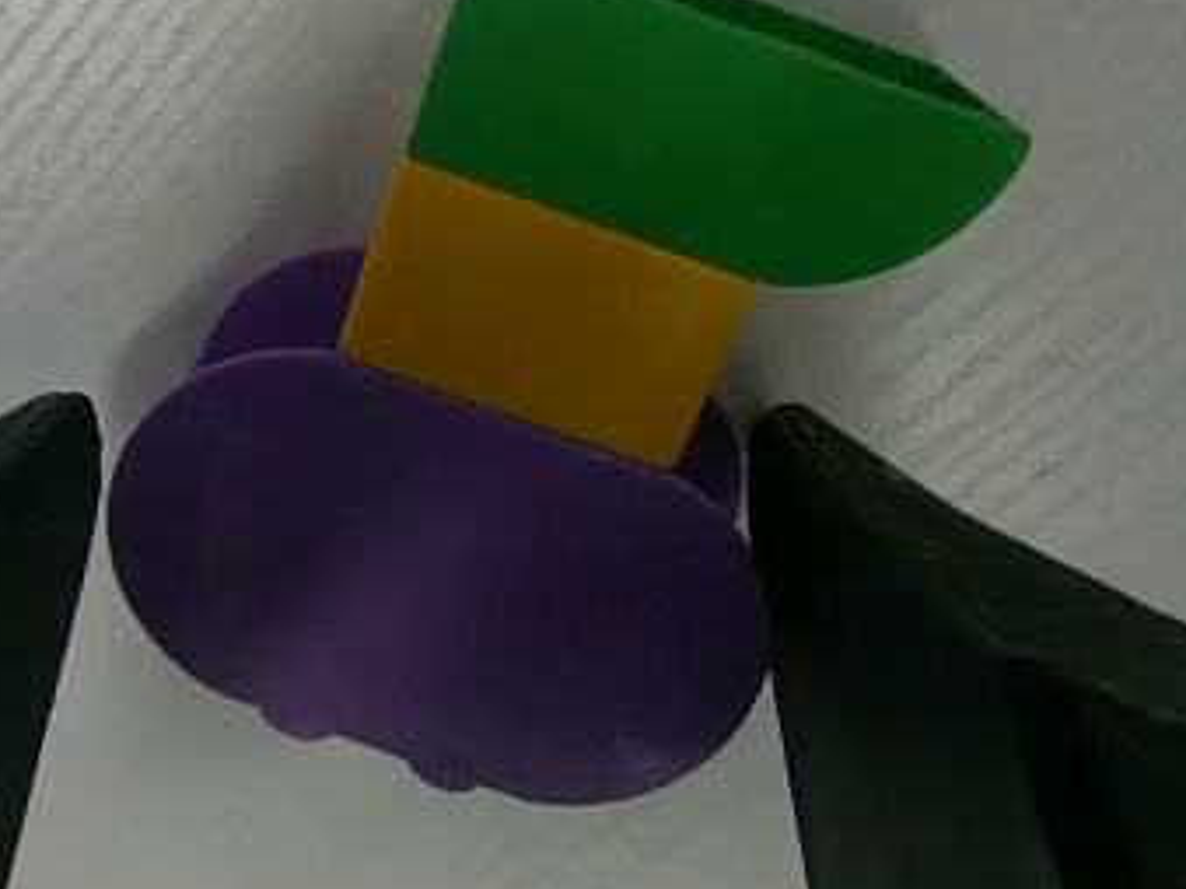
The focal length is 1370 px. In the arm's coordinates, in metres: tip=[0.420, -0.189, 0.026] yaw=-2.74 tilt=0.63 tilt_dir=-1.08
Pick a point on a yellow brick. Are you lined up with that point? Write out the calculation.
Yellow brick: pixel (540, 316)
Spot straight below the gripper: (411, 432)
Gap right in the picture ≈ 0.014 m
Gap up in the picture ≈ 0.021 m
Picture right, in the arm's axes = (cos(yaw), sin(yaw)) = (cos(-2.74), sin(-2.74)) = (-0.920, -0.391)
Picture up, in the arm's axes = (-sin(yaw), cos(yaw)) = (0.391, -0.920)
Move = gap right · picture right + gap up · picture up = 0.014 · (-0.920, -0.391) + 0.021 · (0.391, -0.920) = (-0.005, -0.025) m
Goal = tip + move = (0.420, -0.189) + (-0.005, -0.025) = (0.415, -0.214) m
Length of the move = √((-0.005)² + (-0.025)²) = 0.025 m
Lined up (within 0.02 m)? 0.025 ≥ 0.02, so no
